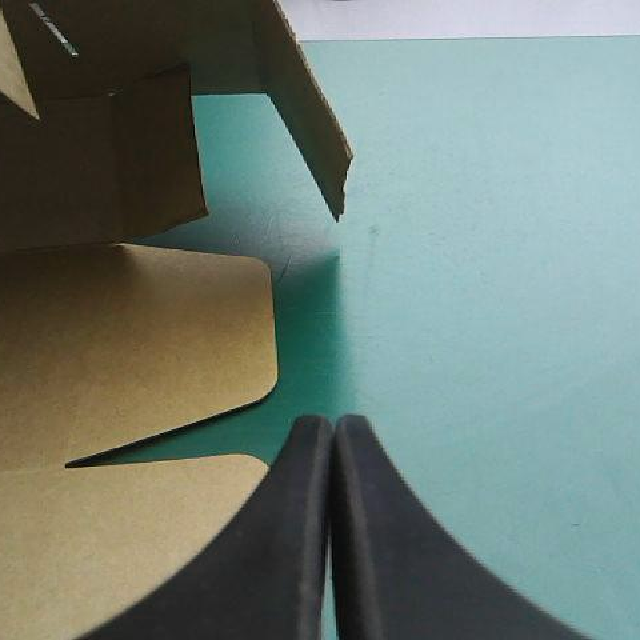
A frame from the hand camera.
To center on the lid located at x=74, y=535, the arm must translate left.
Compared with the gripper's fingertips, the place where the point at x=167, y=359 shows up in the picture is higher.
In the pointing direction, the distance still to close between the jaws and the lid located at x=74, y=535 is 12.1 centimeters.
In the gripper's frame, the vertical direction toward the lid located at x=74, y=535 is down.
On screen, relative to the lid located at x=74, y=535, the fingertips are higher.
